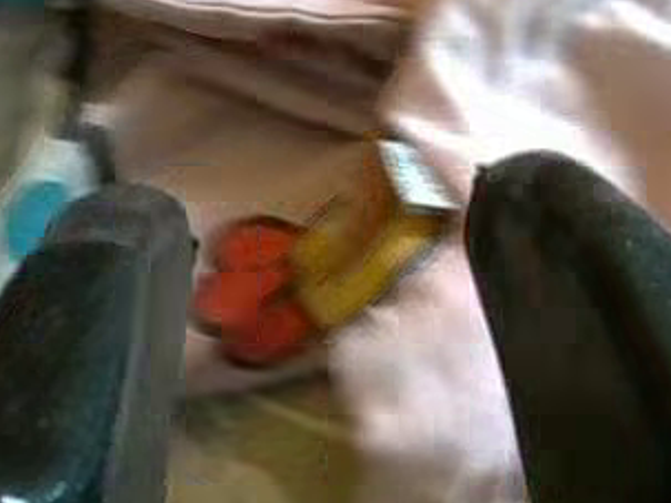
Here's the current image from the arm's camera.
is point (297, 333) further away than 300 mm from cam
no
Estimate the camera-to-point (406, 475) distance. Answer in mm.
203 mm
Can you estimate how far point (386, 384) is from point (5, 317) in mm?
147 mm
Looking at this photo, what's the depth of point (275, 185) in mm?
275 mm
